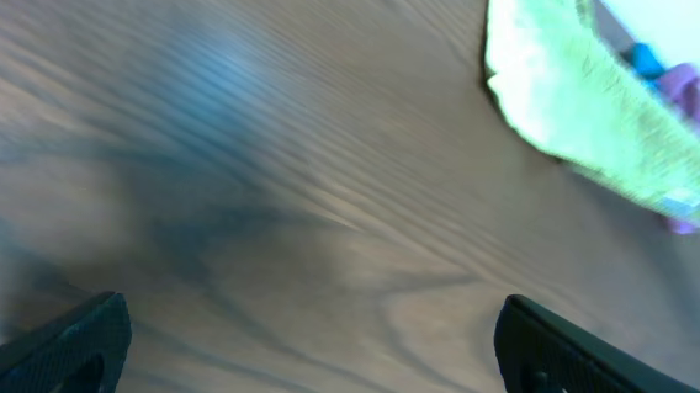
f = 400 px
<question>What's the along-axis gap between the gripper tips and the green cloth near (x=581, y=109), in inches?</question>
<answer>11.5 in</answer>
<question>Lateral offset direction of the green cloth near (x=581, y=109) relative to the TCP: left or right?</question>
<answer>right</answer>
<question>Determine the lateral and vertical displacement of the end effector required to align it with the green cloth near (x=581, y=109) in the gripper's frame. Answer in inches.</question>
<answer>10.1 in to the right, 1.5 in down</answer>
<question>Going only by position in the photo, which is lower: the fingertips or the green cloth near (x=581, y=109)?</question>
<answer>the fingertips</answer>
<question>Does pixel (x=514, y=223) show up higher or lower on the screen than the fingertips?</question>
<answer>higher</answer>
